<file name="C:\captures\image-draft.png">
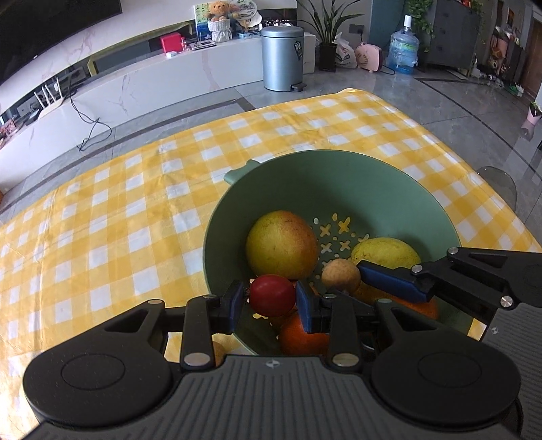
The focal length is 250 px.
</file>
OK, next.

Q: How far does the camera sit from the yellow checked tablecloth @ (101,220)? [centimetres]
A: 29.2 cm
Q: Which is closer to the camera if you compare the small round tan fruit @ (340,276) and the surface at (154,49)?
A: The small round tan fruit @ (340,276)
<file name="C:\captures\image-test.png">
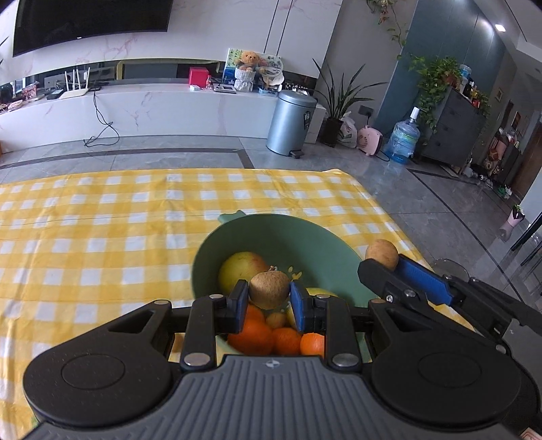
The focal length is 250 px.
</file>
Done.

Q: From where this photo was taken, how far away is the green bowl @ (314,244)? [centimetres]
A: 32.8 cm
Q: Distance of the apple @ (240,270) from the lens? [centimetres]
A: 26.9 cm
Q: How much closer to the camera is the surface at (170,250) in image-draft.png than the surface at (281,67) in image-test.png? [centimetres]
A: 133.0 cm
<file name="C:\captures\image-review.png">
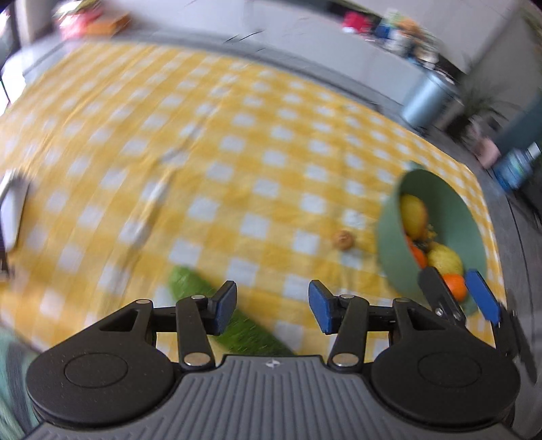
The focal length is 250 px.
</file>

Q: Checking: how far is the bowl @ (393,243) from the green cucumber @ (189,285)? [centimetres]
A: 21.5 cm
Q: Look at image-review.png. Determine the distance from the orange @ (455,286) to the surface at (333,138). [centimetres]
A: 29.8 cm
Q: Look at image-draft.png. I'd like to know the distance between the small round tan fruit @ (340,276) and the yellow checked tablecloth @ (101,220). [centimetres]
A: 31.1 cm
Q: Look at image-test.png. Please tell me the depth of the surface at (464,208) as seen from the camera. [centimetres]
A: 189.7 cm
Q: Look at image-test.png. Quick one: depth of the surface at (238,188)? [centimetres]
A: 48.4 cm
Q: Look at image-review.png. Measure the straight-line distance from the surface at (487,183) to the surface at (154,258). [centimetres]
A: 228.4 cm
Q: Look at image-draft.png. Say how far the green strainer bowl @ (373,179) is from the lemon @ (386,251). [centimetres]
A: 8.1 cm
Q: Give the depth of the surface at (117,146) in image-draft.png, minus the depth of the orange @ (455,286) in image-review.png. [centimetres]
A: 89.4 cm
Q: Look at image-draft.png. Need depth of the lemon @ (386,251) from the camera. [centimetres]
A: 18.4 cm
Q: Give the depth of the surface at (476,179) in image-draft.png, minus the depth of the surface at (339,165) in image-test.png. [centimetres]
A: -142.6 cm
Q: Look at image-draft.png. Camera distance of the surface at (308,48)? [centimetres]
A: 140.2 cm
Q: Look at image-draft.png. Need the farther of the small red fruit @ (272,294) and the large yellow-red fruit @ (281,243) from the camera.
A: The large yellow-red fruit
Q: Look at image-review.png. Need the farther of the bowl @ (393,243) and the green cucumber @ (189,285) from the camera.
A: The bowl
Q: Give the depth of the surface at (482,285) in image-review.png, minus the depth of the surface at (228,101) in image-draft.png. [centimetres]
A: -116.7 cm
